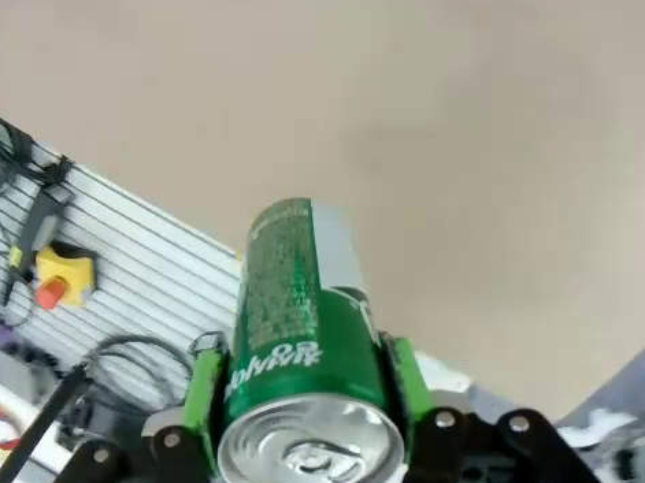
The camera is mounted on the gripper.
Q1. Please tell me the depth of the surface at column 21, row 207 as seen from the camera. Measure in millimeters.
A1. About 657 mm.

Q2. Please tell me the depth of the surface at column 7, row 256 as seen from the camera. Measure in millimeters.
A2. About 698 mm.

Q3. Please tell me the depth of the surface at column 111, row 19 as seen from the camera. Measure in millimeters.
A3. About 393 mm.

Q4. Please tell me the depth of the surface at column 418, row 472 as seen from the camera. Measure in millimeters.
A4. About 93 mm.

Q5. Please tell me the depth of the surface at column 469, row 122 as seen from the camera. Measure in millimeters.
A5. About 400 mm.

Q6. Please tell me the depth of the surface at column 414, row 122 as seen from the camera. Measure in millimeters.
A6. About 408 mm.

